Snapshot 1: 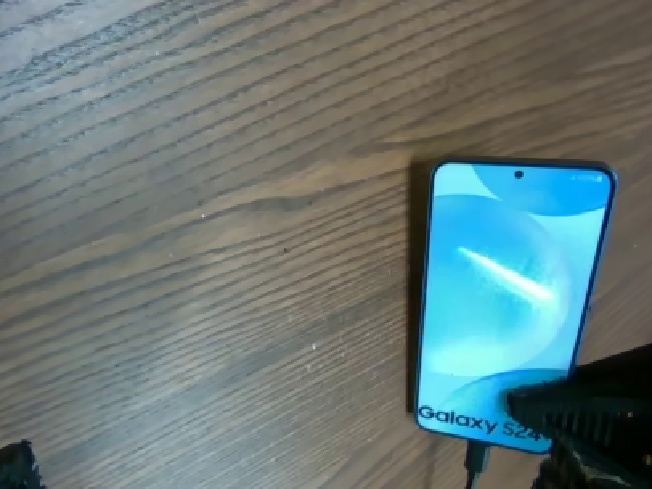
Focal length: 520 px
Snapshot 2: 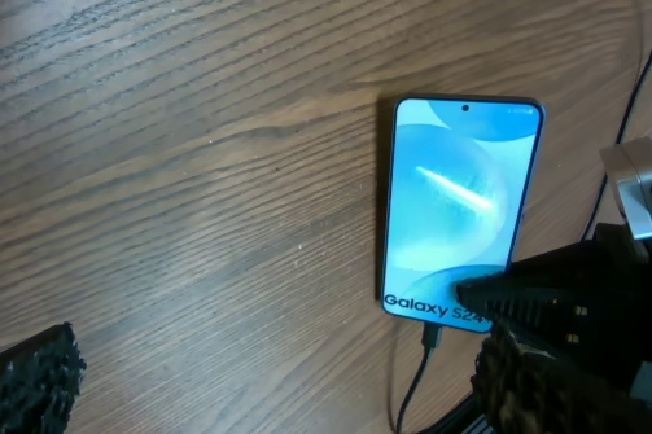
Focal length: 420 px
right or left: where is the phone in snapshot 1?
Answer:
right
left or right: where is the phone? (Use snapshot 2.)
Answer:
right
